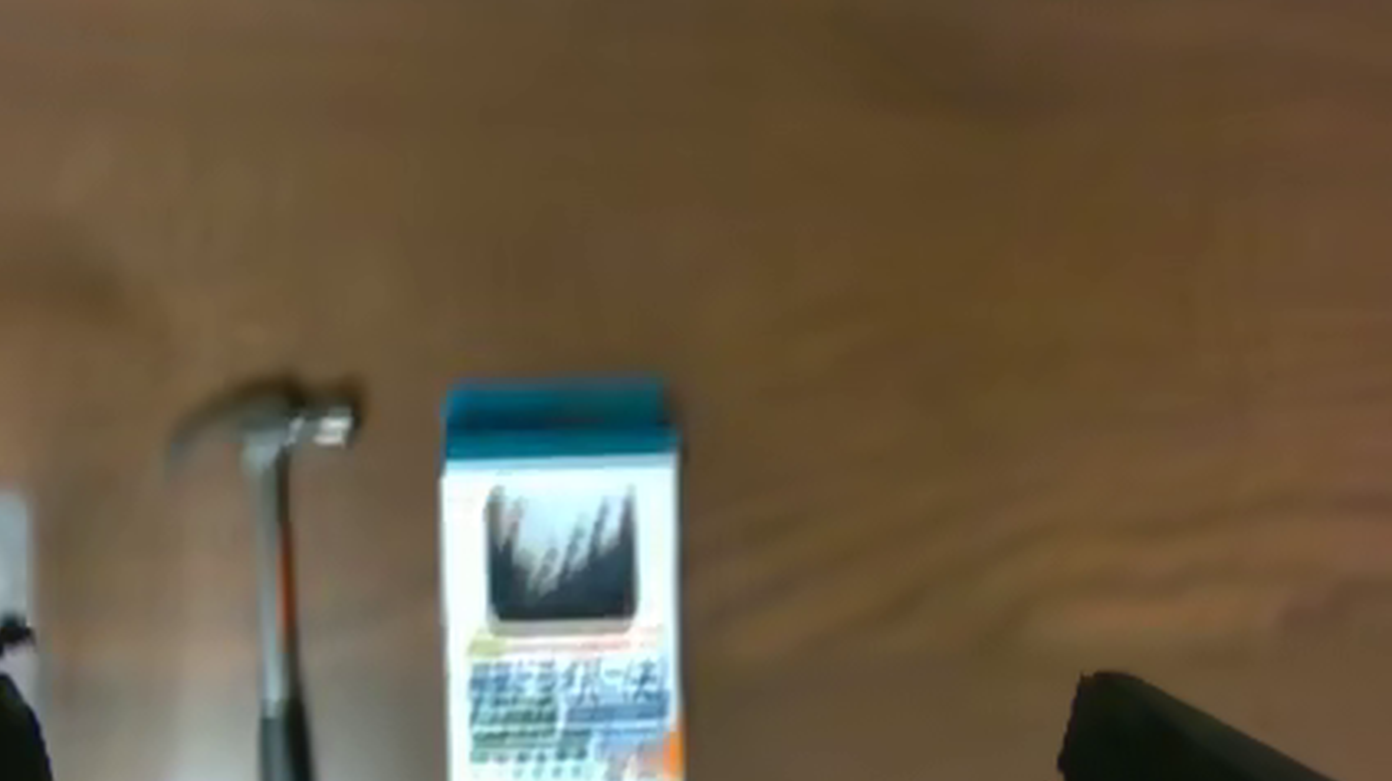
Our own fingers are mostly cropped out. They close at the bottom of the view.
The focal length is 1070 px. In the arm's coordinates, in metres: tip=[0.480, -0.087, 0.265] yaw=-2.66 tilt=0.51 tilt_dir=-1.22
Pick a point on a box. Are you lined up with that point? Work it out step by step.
Box: pixel (563, 559)
Going straight down, the gripper lands at: (488, 541)
Gap right in the image ~ 0.025 m
Gap up in the image ~ -0.006 m
Image right, in the arm's axes = (cos(yaw), sin(yaw)) = (cos(-2.66), sin(-2.66)) = (-0.886, -0.463)
Image up, in the arm's axes = (-sin(yaw), cos(yaw)) = (0.463, -0.886)
Move = gap right * image right + gap up * image up = 0.025 * (-0.886, -0.463) + (-0.006) * (0.463, -0.886) = (-0.025, -0.006) m
Goal = tip + move = (0.480, -0.087) + (-0.025, -0.006) = (0.455, -0.093) m
Length of the move = sqrt((-0.025)**2 + (-0.006)**2) = 0.026 m
Lined up (within 0.02 m)? 0.026 >= 0.02, so no
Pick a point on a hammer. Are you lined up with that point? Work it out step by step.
Hammer: pixel (270, 415)
Going straight down, the gripper lands at: (488, 541)
Gap right in the image ~ -0.072 m
Gap up in the image ~ 0.040 m
Image right, in the arm's axes = (cos(yaw), sin(yaw)) = (cos(-2.66), sin(-2.66)) = (-0.886, -0.463)
Image up, in the arm's axes = (-sin(yaw), cos(yaw)) = (0.463, -0.886)
Move = gap right * image right + gap up * image up = -0.072 * (-0.886, -0.463) + 0.040 * (0.463, -0.886) = (0.082, -0.002) m
Goal = tip + move = (0.480, -0.087) + (0.082, -0.002) = (0.562, -0.089) m
Length of the move = sqrt(0.082**2 + (-0.002)**2) = 0.082 m
Lined up (within 0.02 m)? 0.082 >= 0.02, so no
